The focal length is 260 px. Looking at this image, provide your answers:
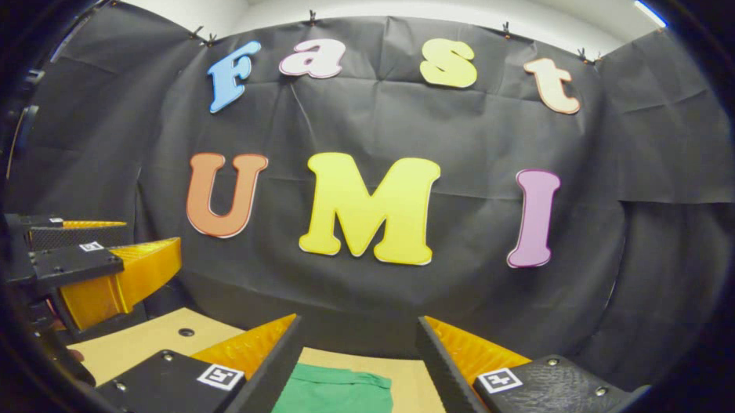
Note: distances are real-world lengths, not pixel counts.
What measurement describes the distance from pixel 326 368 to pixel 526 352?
24.88 inches

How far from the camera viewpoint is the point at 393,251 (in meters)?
0.627

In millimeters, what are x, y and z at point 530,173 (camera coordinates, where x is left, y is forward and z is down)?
(-465, 599, -108)

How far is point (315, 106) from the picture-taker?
0.701 meters

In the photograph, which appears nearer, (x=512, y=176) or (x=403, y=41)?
(x=512, y=176)

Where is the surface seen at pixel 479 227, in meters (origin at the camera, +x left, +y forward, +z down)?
(-0.292, 0.603, 0.061)

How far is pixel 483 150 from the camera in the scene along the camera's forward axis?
64.8cm

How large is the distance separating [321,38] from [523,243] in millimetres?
1057

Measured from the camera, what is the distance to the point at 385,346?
0.614 metres

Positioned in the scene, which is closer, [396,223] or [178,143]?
[396,223]

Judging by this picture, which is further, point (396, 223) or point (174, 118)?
point (174, 118)

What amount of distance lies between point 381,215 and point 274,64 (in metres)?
0.730

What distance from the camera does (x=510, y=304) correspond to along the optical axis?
57.7cm

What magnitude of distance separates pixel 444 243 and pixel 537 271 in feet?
1.004

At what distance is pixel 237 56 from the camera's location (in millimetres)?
756

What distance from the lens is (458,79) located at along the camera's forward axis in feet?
2.286

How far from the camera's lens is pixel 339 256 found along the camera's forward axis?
644mm

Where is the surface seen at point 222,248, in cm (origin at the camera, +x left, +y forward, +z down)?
(44.0, 66.5, 14.2)

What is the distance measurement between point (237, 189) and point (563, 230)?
982 mm

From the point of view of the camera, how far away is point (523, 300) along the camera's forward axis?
57.1cm

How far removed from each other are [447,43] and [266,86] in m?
0.684
